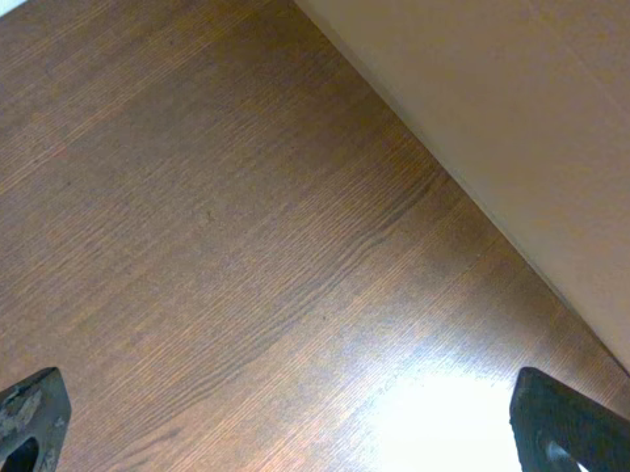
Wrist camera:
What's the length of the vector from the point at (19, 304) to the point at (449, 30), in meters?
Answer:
0.442 metres
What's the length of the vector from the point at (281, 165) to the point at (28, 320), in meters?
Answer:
0.277 metres
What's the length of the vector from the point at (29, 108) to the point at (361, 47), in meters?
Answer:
0.336 metres
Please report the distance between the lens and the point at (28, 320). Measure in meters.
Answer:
0.370 metres
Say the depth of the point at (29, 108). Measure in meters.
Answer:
0.398 metres
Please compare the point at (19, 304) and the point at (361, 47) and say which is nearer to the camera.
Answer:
the point at (19, 304)
